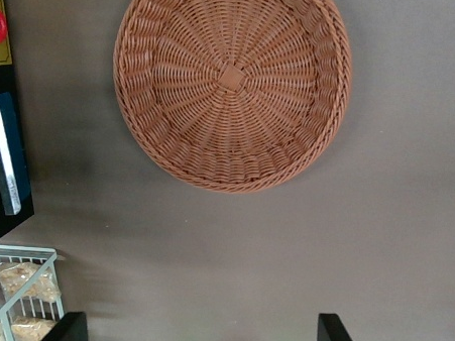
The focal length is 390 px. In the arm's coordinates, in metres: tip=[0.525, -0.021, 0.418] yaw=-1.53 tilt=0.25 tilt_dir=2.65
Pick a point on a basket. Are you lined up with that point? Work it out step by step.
Basket: at (233, 69)
Where the gripper would land: (262, 122)
Offset right in the image: about -0.038 m
Offset up in the image: about 0.071 m
Image right, in the arm's axes = (cos(yaw), sin(yaw)) = (cos(-1.53), sin(-1.53)) = (0.041, -0.999)
Image up, in the arm's axes = (-sin(yaw), cos(yaw)) = (0.999, 0.041)
Move = offset right * image right + offset up * image up = -0.038 * (0.041, -0.999) + 0.071 * (0.999, 0.041) = (0.069, 0.041) m
Target = tip + move = (0.525, -0.021) + (0.069, 0.041) = (0.594, 0.020) m
Length of the move = sqrt(0.069^2 + 0.041^2) = 0.080 m
Lined up (within 0.02 m)? 0.080 >= 0.02, so no
